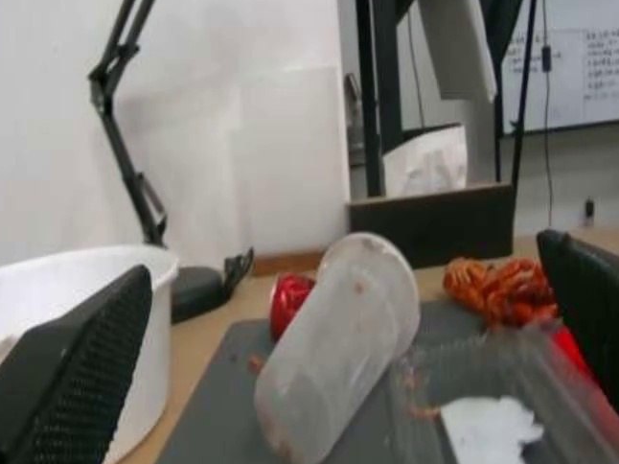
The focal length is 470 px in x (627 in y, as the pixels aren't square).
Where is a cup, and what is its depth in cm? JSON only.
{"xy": [342, 348], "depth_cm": 30.2}
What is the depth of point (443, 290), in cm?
54.1
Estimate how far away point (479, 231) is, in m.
0.633
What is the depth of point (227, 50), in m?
0.731
